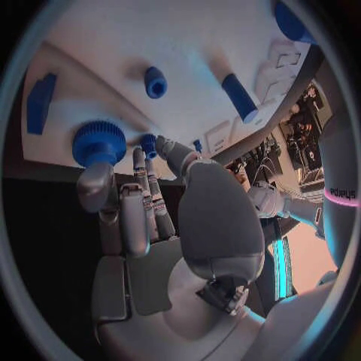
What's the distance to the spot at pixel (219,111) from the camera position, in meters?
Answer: 0.125 meters
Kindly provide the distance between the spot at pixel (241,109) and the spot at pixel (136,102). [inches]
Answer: 3.5 inches
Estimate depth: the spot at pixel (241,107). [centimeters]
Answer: 6.9 centimeters
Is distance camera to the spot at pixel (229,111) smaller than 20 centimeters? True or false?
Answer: true
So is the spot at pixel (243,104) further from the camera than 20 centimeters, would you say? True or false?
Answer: false
